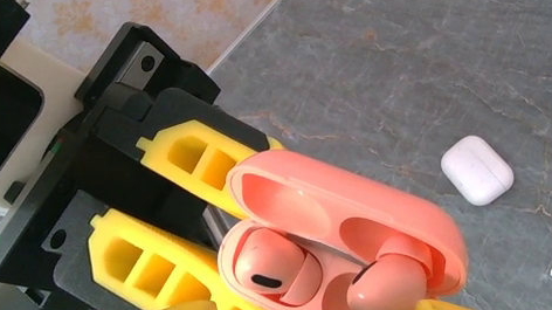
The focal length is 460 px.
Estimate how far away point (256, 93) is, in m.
0.596
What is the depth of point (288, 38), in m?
0.607
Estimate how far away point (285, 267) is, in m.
0.110
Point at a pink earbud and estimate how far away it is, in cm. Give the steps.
Pixel: (271, 266)
Edges: (242, 251), (319, 284)
Span in pixels = √((319 - 242)² + (284 - 251)²) = 84 px
Actual span ≈ 2.1 cm
Distance from the camera = focal length · actual span / span in pixels = 460 · 2.1 / 84 = 11.5 cm
